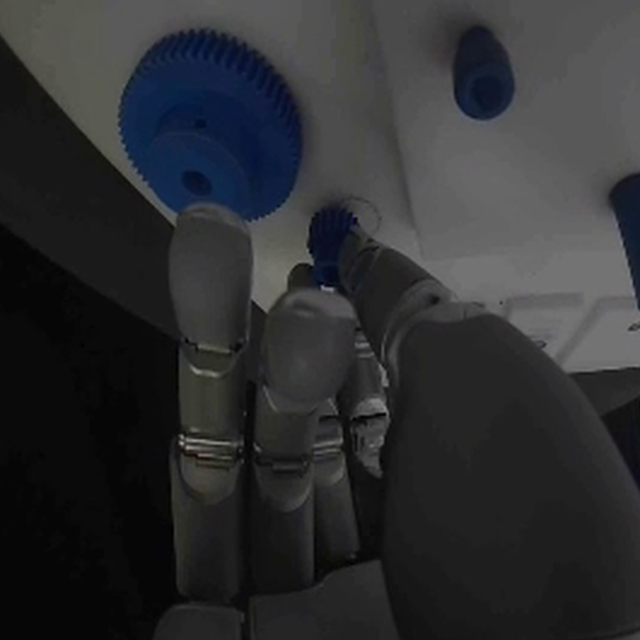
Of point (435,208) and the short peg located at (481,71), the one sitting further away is point (435,208).
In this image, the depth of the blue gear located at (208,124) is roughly 84 millimeters.
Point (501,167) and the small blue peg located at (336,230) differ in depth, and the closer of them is point (501,167).
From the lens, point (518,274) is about 152 millimeters away.
